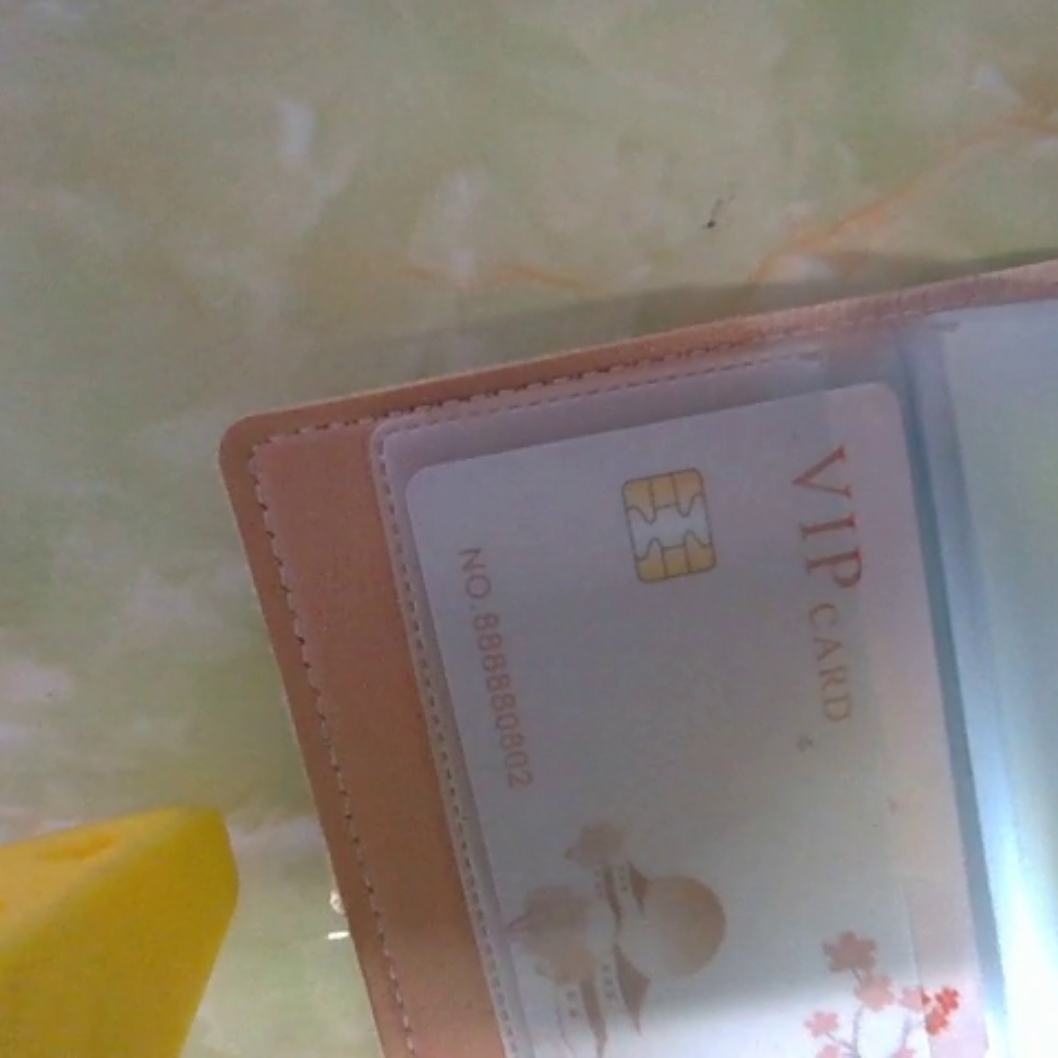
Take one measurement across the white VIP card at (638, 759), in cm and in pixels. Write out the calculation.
Real size ≈ 5.7 cm
Opposite edges: (459, 785), (942, 717)
Size in the image = √((942 - 459)² + (785 - 717)²) = 488 px
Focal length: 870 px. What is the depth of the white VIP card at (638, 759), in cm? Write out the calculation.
Distance from the camera = focal length · real size / size in the image = 870 · 5.7 / 488 = 10.2 cm
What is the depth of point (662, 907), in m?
0.101
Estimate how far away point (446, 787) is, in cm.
9.8
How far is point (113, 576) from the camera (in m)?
0.098
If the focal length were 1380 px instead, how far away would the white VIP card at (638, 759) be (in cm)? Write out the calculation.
Distance from the camera = focal length · real size / size in the image = 1380 · 5.7 / 488 = 16.1 cm
